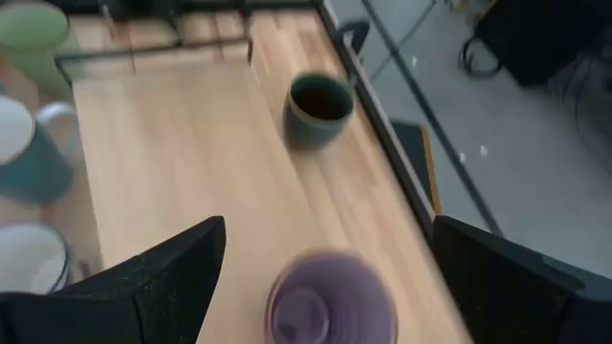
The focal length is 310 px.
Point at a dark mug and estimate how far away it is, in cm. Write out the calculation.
Location: (319, 105)
Opposite edges: (318, 73), (318, 147)
Size in the image = 147 - 73 = 74 px
Actual size ≈ 11.2 cm
Distance from the camera = focal length * actual size / size in the image = 310 * 11.2 / 74 = 46.9 cm
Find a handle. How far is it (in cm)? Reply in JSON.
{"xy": [60, 109], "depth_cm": 36.3}
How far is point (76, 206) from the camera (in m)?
0.411
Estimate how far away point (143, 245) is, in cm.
28.0
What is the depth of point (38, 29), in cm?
42.0
